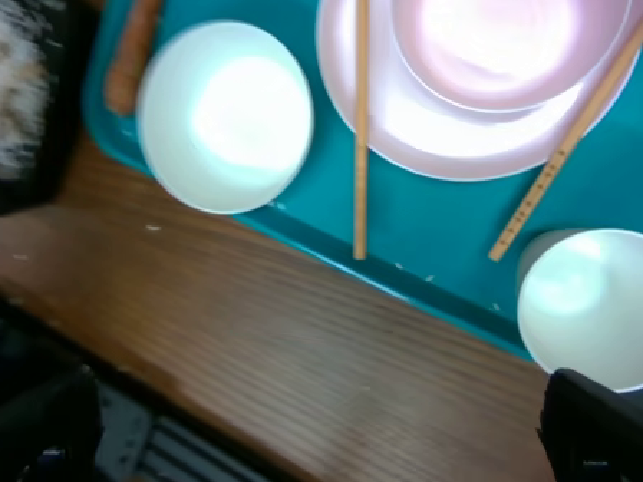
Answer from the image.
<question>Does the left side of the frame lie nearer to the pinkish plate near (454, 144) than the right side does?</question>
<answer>no</answer>
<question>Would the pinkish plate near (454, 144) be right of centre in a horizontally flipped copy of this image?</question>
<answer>no</answer>
